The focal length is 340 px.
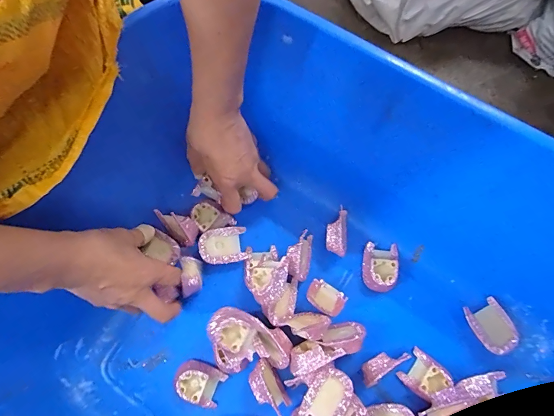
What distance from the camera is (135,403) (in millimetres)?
378

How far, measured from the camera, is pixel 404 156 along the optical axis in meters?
0.341

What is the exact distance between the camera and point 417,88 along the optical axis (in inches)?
11.11

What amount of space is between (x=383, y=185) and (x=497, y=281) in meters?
0.164

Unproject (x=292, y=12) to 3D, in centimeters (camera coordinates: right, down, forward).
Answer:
(1.4, -16.9, 29.4)

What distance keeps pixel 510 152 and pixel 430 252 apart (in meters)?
0.148

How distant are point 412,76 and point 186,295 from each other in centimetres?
31.3

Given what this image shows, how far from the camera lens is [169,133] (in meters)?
0.374

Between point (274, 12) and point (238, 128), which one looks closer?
point (274, 12)

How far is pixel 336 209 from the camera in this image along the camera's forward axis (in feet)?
1.330

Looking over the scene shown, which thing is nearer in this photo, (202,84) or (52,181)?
(52,181)

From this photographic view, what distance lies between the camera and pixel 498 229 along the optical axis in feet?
1.113

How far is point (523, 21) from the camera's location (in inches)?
34.89

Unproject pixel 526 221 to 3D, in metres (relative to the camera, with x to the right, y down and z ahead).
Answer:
(0.234, 0.013, 0.318)

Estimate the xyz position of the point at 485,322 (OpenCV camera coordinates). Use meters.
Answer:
(0.231, 0.126, 0.374)

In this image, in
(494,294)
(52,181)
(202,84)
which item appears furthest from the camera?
(494,294)

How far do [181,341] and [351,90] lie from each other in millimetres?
330

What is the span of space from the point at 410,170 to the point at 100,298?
0.328 meters

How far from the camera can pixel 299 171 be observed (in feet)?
1.350

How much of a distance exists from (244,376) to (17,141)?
31.9cm

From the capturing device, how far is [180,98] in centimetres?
35.4

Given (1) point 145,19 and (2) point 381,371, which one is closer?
(1) point 145,19

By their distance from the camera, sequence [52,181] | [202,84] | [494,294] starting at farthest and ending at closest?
[494,294] > [202,84] > [52,181]
